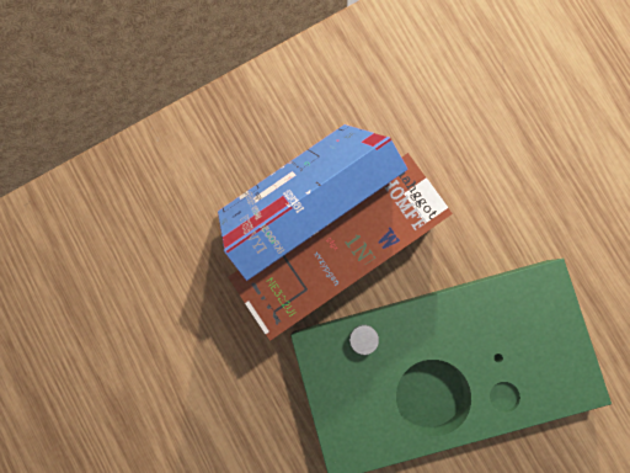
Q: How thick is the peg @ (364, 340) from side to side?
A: Roughly 1.6 centimetres
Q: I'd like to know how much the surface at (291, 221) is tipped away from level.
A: Roughly 27°
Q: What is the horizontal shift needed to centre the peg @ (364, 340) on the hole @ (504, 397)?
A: Roughly 8.5 centimetres
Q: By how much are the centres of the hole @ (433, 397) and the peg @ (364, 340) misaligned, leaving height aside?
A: Roughly 5.1 centimetres
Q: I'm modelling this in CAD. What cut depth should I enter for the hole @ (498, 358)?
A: Roughly 0.8 centimetres
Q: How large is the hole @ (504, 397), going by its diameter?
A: Roughly 1.7 centimetres
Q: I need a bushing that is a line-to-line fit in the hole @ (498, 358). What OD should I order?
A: Roughly 0.5 centimetres
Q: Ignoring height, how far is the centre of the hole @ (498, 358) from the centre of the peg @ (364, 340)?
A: Roughly 7.7 centimetres
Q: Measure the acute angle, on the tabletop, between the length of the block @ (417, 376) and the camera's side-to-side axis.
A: Roughly 16°
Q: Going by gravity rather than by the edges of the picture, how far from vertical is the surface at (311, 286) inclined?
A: Roughly 90°
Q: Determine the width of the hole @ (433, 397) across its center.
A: Roughly 4.2 centimetres
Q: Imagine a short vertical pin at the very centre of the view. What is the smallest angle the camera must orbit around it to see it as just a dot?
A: Roughly 6°
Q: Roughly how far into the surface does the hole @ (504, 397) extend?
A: Roughly 0.4 centimetres
